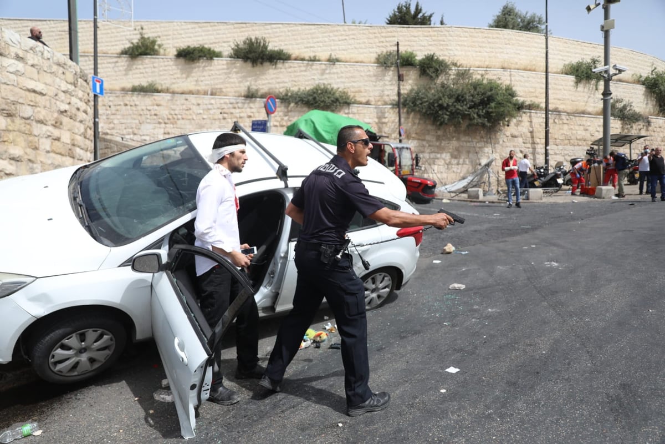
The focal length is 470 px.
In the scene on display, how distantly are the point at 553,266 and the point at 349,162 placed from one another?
4974 mm

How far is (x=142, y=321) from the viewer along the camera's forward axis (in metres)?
3.56

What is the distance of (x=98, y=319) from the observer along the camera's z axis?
338 cm

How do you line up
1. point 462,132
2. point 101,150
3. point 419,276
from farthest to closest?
point 462,132 > point 101,150 > point 419,276

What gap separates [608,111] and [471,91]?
10578 mm

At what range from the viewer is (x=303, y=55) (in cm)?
3044

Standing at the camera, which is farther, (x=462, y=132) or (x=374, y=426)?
(x=462, y=132)

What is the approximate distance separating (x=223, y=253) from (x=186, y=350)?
82cm

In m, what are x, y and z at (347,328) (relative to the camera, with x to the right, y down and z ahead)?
(0.10, 0.72, 3.21)

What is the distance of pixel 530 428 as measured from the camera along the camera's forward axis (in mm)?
2988

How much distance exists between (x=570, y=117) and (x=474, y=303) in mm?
28375

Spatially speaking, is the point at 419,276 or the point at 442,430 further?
the point at 419,276

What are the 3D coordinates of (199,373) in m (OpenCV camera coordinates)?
(-0.73, 0.83, 2.61)

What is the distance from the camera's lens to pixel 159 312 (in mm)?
3164

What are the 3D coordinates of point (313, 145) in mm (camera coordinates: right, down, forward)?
(-217, -870, 5379)

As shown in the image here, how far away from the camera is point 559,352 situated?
4078 mm

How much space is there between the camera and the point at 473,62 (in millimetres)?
30469

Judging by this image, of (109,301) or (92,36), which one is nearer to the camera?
(109,301)

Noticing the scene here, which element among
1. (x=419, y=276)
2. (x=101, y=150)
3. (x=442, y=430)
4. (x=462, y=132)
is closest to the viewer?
(x=442, y=430)

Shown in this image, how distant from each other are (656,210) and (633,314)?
9.69m

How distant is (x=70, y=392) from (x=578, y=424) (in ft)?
11.5

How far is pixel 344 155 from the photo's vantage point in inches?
129

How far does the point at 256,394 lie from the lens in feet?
11.4
